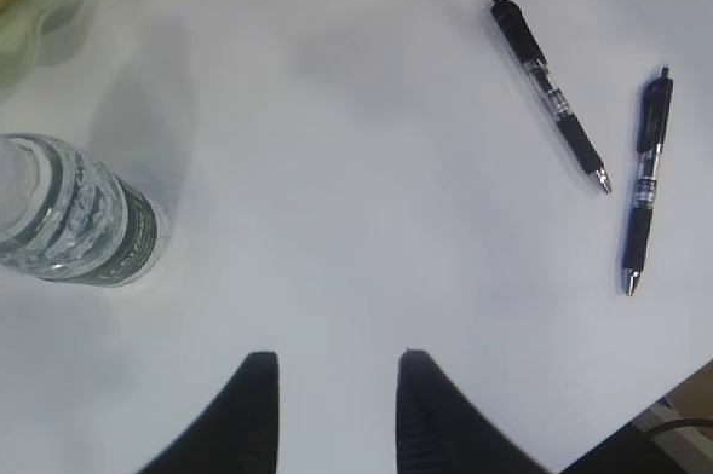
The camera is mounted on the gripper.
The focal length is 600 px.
The pen near x=507, y=12: left or right of the hand? right
The bottle near x=36, y=203: left or right of the hand? left
